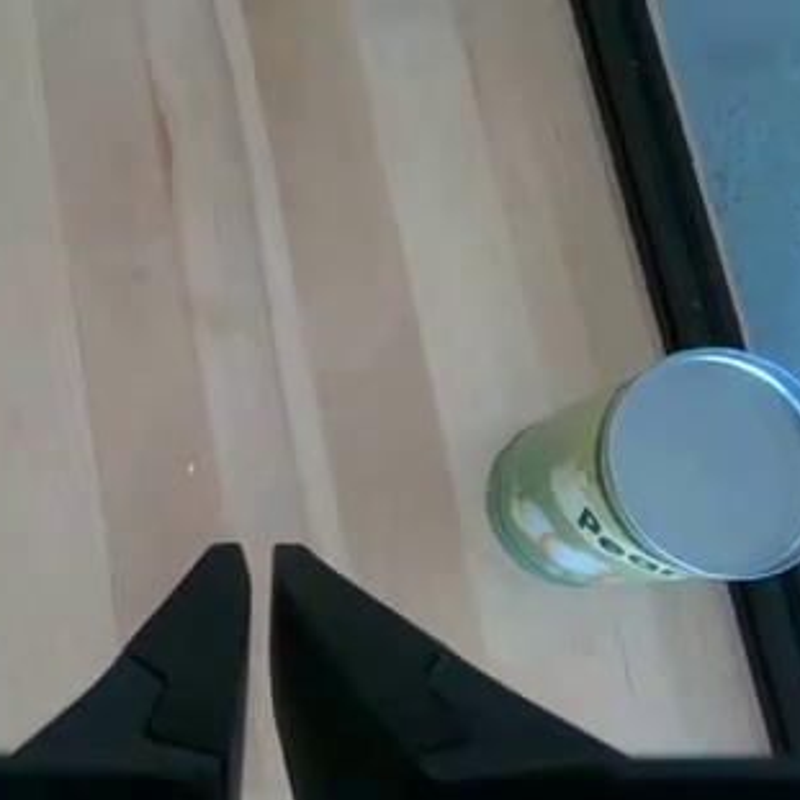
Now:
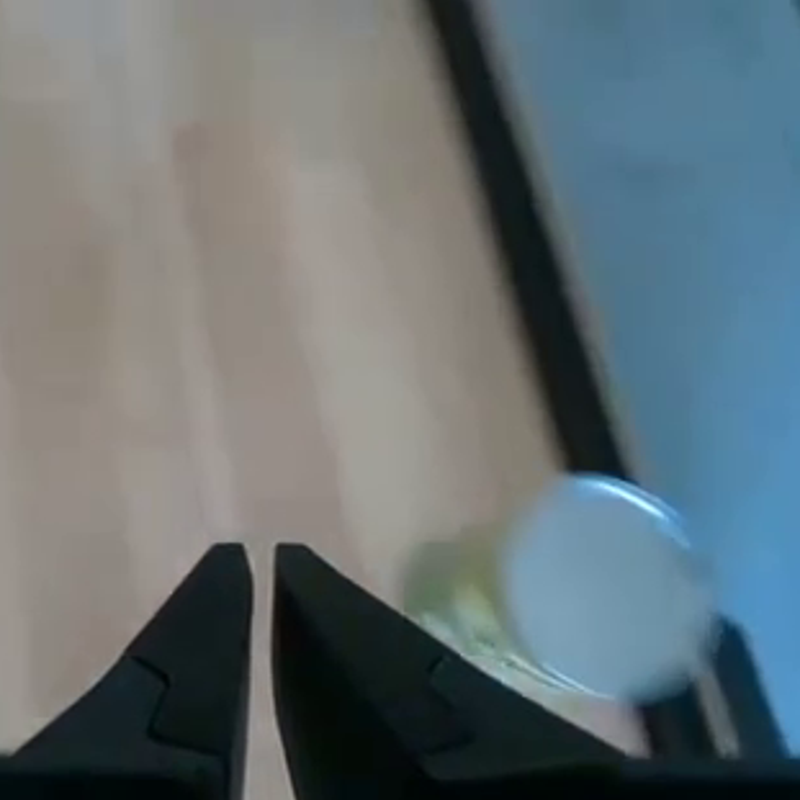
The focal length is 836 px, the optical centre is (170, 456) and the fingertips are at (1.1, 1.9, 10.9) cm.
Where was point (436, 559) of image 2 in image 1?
[528, 438]
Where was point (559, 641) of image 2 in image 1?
[666, 524]
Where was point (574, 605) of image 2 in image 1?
[684, 484]
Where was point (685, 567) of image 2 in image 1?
out of view
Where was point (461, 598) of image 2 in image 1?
[559, 481]
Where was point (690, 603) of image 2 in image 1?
out of view
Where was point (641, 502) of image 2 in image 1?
[759, 372]
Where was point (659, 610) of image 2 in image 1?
[776, 491]
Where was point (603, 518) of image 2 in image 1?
[716, 393]
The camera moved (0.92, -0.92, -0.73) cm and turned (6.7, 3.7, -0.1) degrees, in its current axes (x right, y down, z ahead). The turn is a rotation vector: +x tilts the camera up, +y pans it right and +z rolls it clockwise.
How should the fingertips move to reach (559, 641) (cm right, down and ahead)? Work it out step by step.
Match in image 1: (666, 524)
Lens distortion: small
Corrected for the turn = (666, 524) rotated by (-6.7, -3.7, 0.1) degrees = (603, 620)
Shift in x = 603 - 559 = 44 px
Pixels from centre = 603 - 170 = 433 px
Depth = (focal length * move right - pixels from centre * move ahead) / shift = (836 * 0.92 - 433 * (-0.73)) / 44 = (769.12 - (-316.09)) / 44 = 1085.21 / 44 = 24.7 cm
Right of the camera = (x - centre x) * depth / focal length = (559 - 170) * 24.7 / 836 = 11.5 cm
Down from the camera = (y - centre y) * depth / focal length = (641 - 456) * 24.7 / 836 = 5.5 cm
Offset = (right, down, depth) - fingertips = (11.5, 5.5, 24.7) - (1.1, 1.9, 10.9) = (10.4, 3.6, 13.8) cm
Between the fingers? no
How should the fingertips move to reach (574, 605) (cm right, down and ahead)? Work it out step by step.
Match in image 1: (684, 484)
Lens distortion: small
Corrected for the turn = (684, 484) rotated by (-6.7, -3.7, 0.1) degrees = (617, 581)
Shift in x = 617 - 574 = 43 px
Pixels from centre = 617 - 170 = 447 px
Depth = (focal length * move right - pixels from centre * move ahead) / shift = (836 * 0.92 - 447 * (-0.73)) / 43 = (769.12 - (-326.31)) / 43 = 1095.43 / 43 = 25.5 cm
Right of the camera = (x - centre x) * depth / focal length = (574 - 170) * 25.5 / 836 = 12.3 cm
Down from the camera = (y - centre y) * depth / focal length = (605 - 456) * 25.5 / 836 = 4.5 cm
Offset = (right, down, depth) - fingertips = (12.3, 4.5, 25.5) - (1.1, 1.9, 10.9) = (11.2, 2.6, 14.6) cm
Between the fingers? no
